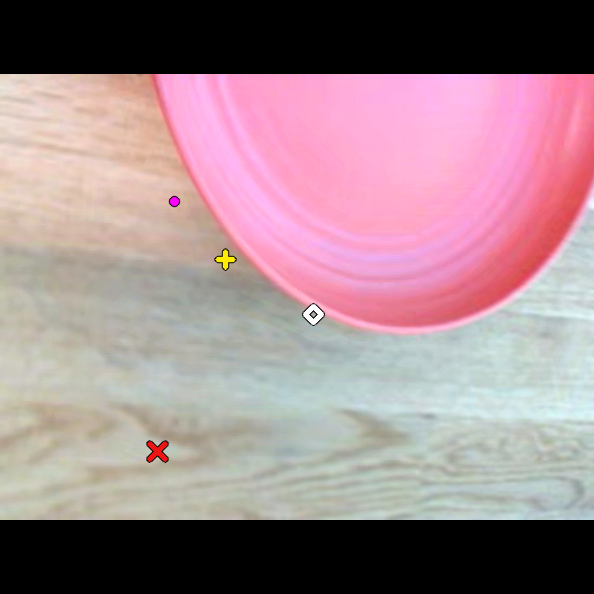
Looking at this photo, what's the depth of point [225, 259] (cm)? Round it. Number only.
21
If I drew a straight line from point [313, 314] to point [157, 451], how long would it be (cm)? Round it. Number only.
8
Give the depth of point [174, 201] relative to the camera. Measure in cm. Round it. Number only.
20
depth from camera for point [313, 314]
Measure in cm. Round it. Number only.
23
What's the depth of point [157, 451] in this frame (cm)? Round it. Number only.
22
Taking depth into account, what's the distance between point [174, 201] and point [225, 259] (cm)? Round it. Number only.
3
